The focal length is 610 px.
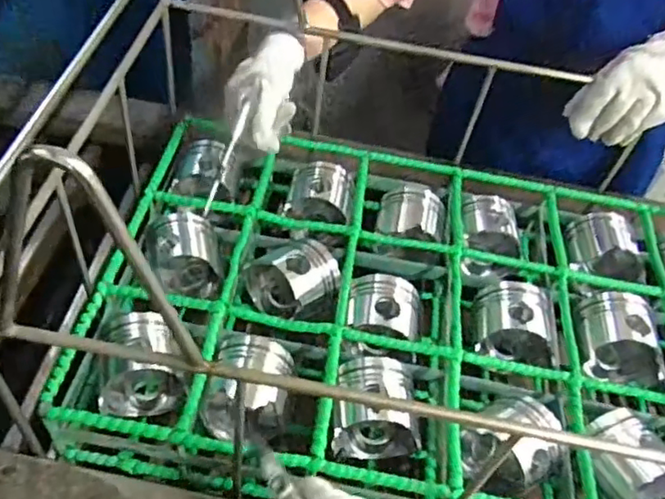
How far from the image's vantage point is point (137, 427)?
0.55 m

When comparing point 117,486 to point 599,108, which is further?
point 599,108

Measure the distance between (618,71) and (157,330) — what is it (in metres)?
0.60

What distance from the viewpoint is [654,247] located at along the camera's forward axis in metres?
0.84

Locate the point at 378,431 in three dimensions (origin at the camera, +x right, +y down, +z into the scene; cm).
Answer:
(5.0, 20.4, 67.3)

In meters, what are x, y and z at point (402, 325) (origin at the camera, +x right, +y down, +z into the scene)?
(0.078, 0.088, 0.697)

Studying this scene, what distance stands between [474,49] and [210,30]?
1.365 feet

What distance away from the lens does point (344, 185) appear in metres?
0.85

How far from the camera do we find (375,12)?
2.828ft

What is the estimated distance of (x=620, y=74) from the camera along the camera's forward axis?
744 millimetres

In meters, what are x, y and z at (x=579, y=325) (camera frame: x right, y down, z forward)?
(0.298, 0.095, 0.760)

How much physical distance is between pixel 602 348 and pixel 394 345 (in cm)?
29.5

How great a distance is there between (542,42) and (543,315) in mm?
401

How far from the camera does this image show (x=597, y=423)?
2.193 ft

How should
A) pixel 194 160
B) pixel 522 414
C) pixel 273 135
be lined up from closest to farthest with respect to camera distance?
pixel 522 414 < pixel 273 135 < pixel 194 160

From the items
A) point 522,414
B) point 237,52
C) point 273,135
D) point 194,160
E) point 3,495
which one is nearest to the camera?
point 3,495

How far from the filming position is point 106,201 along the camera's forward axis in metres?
0.32

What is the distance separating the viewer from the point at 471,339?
0.73 m

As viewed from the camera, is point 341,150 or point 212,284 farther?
point 341,150

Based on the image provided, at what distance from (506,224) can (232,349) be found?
0.41 meters

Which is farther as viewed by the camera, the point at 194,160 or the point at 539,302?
the point at 194,160

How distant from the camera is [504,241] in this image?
0.83 metres

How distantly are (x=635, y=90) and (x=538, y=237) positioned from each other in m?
0.23
